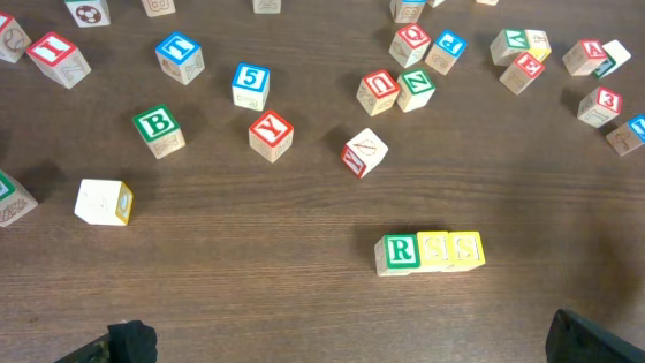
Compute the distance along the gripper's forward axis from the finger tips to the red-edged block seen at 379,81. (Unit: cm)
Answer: 33.4 cm
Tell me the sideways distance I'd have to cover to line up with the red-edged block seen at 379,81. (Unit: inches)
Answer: right 1.6 in
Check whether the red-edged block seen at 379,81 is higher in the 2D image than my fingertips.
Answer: yes
